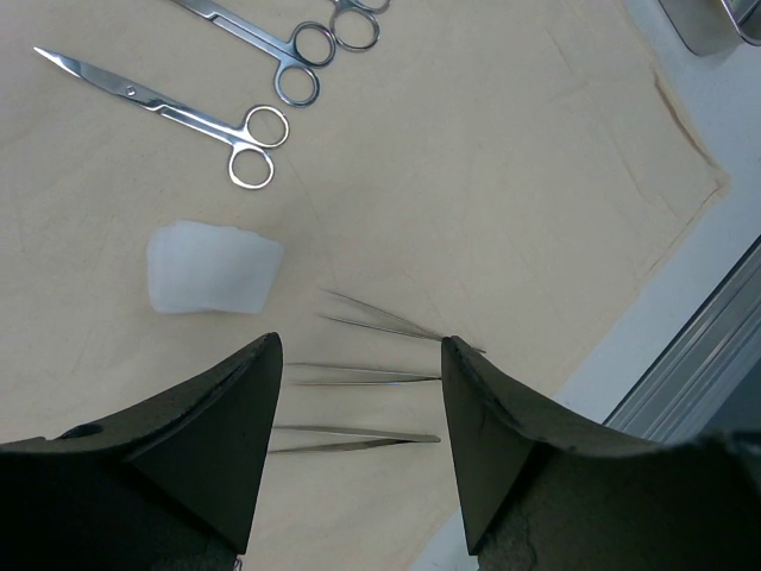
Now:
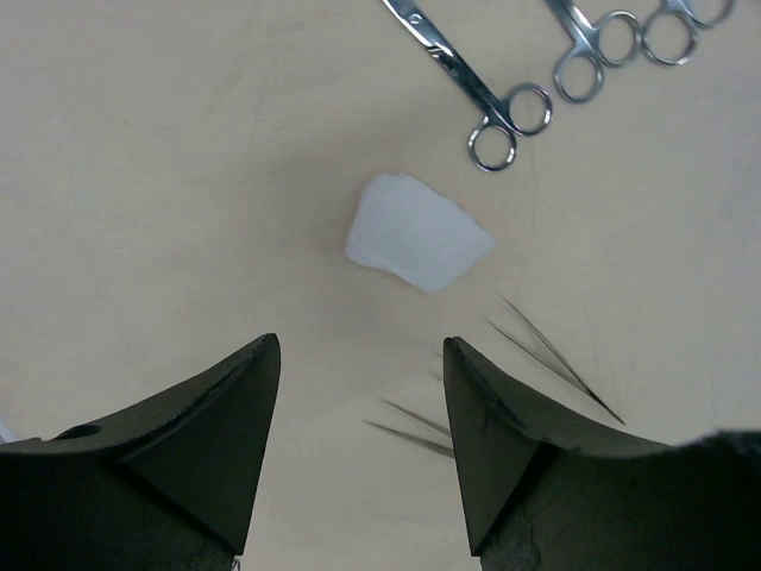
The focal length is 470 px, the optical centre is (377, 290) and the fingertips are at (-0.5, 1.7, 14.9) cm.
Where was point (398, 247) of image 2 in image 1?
[205, 285]
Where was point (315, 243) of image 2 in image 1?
[130, 312]
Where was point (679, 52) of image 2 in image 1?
[370, 37]
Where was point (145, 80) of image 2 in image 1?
out of view
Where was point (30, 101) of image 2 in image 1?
out of view
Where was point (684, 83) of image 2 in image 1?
[386, 59]
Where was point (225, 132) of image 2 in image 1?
out of view
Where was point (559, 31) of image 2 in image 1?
[261, 55]
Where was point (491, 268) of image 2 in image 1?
[301, 268]
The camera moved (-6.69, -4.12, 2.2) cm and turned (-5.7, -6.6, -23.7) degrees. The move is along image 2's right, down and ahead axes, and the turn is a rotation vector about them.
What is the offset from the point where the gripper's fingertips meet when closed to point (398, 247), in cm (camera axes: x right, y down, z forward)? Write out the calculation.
Same point in image 1: (205, 285)
Lens distortion: small
Corrected for the turn = (205, 285) rotated by (5.7, 6.6, 23.7) degrees = (286, 184)
Parallax in x = 286 - 398 = -112 px
Pixels from centre = 286 - 377 = -91 px
Depth = (focal length * move right - pixels from centre * move ahead) / parallax = (470 * (-6.69) - (-91) * 2.2) / (-112) = (-3144.3 - (-200.2)) / (-112) = -2944.1 / (-112) = 26.3 cm
Right of the camera = (x - centre x) * depth / focal length = (398 - 377) * 26.3 / 470 = 1.2 cm
Down from the camera = (y - centre y) * depth / focal length = (247 - 290) * 26.3 / 470 = -2.4 cm
Offset = (right, down, depth) - fingertips = (1.2, -2.4, 26.3) - (-0.5, 1.7, 14.9) = (1.7, -4.1, 11.4) cm
Between the fingers? no
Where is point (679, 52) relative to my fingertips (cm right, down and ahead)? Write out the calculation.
Same point in image 1: (370, 37)
Lens distortion: small
Corrected for the turn = (370, 37) rotated by (5.7, 6.6, 23.7) degrees = (545, 1)
Parallax in x = 545 - 679 = -134 px
Pixels from centre = 545 - 377 = 168 px
Depth = (focal length * move right - pixels from centre * move ahead) / parallax = (470 * (-6.69) - 168 * 2.2) / (-134) = (-3144.3 - 369.6) / (-134) = -3513.9 / (-134) = 26.2 cm
Right of the camera: about 17.1 cm
Down from the camera: about -13.5 cm
Offset = (right, down, depth) - fingertips = (17.1, -13.5, 26.2) - (-0.5, 1.7, 14.9) = (17.6, -15.2, 11.3) cm
Between the fingers? no
